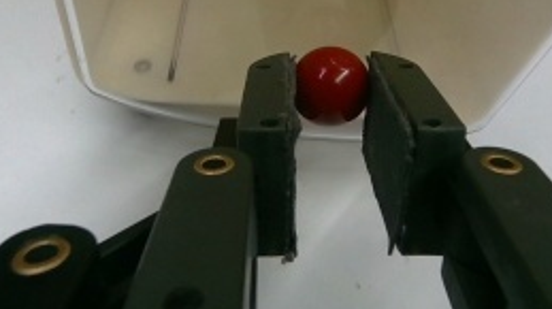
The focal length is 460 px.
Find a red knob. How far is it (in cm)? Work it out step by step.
Location: (331, 84)
Opposite edges: (332, 47), (332, 124)
Size in pixels = 124 - 47 = 77 px
Actual size: about 1.8 cm
Depth = focal length * actual size / size in pixels = 460 * 1.8 / 77 = 10.8 cm
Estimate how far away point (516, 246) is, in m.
0.06
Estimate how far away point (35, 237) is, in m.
0.06
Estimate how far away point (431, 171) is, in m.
0.08
